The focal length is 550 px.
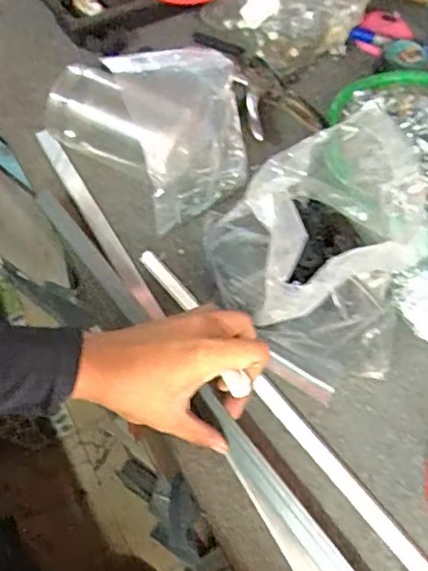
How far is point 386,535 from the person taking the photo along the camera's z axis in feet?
1.559

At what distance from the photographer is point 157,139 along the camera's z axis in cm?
58.0

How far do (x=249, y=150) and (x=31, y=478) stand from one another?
125.1cm

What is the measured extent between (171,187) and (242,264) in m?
0.160

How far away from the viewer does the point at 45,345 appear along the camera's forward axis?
0.419 metres

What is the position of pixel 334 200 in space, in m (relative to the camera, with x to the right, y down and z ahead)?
(0.111, -0.081, 0.526)

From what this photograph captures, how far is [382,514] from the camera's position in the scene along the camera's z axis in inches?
18.94

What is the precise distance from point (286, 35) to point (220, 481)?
544 millimetres

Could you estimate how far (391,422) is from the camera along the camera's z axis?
0.524 metres

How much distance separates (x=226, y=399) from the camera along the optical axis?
0.473m

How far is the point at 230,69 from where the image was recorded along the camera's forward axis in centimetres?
60.6

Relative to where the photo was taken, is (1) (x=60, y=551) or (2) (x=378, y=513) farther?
(1) (x=60, y=551)

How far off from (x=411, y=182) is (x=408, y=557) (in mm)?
300

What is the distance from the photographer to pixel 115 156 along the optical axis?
0.605 metres

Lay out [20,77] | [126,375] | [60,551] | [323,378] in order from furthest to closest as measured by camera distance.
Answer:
[60,551], [20,77], [323,378], [126,375]

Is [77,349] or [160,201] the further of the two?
[160,201]

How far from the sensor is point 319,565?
1.479 feet

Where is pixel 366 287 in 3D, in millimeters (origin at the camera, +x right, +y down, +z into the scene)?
(123, 1, 466)

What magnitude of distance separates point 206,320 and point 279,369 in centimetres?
11.2

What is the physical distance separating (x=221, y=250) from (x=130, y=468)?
1.019 m

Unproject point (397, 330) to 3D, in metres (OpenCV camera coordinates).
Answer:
(0.180, 0.044, 0.570)

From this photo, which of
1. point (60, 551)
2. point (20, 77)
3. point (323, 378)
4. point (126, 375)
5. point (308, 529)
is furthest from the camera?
point (60, 551)
